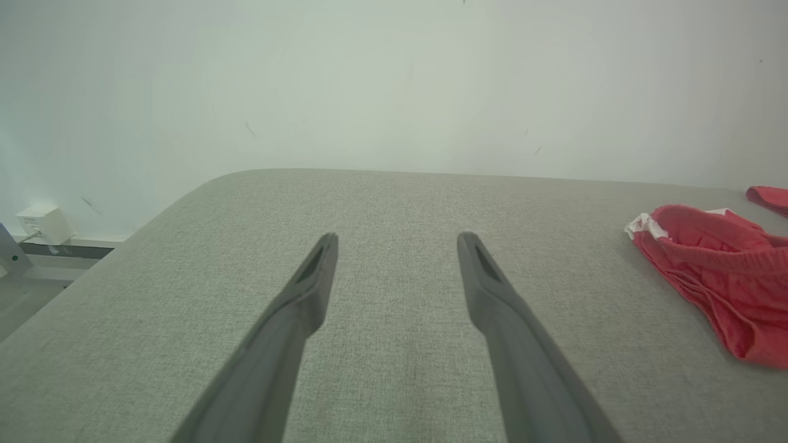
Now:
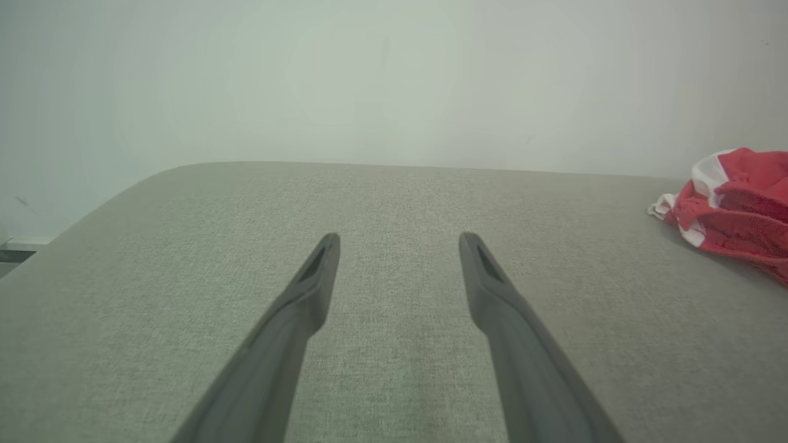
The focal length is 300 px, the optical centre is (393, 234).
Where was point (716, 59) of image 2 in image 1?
[713, 76]
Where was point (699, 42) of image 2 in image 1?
[695, 60]
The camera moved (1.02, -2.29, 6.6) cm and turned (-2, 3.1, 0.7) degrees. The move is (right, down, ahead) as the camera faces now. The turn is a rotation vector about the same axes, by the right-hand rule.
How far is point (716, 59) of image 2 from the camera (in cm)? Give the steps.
Match in image 1: (713, 76)
Lens distortion: too large to triangulate
Depth: about 47.7 cm
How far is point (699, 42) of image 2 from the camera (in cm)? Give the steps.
Match in image 1: (695, 60)
Lens distortion: too large to triangulate
Depth: about 46.3 cm
